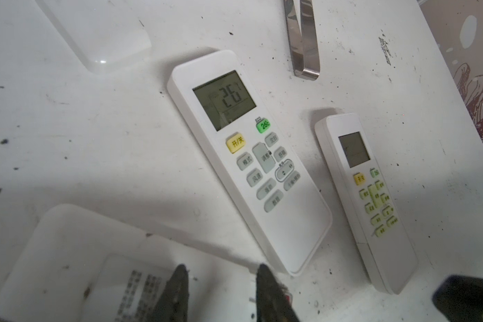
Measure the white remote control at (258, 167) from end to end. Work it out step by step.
Real size ≈ 13.1 cm
Opposite edges: (195, 59), (311, 256)
Apparent size = √((311 - 195)² + (256 - 59)²) = 229 px
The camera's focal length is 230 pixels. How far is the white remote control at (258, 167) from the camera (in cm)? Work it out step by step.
Depth = focal length × real size / apparent size = 230 × 13.1 / 229 = 13.2 cm
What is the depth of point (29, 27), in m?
0.114
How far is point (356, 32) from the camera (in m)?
0.315
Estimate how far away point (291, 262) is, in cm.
13.2
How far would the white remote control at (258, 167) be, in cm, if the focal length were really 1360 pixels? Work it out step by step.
Depth = focal length × real size / apparent size = 1360 × 13.1 / 229 = 77.8 cm
